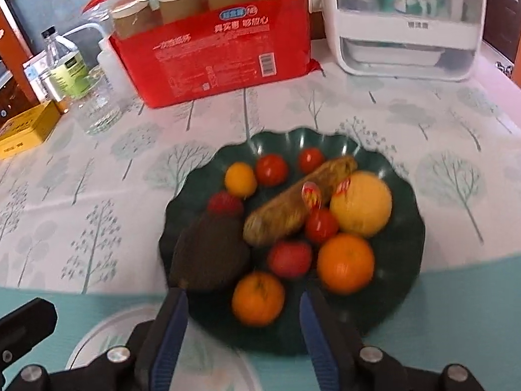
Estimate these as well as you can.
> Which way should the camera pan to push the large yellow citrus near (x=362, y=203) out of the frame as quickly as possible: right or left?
Left
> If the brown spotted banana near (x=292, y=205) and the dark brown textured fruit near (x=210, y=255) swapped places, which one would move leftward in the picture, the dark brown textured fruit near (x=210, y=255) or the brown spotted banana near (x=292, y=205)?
The brown spotted banana
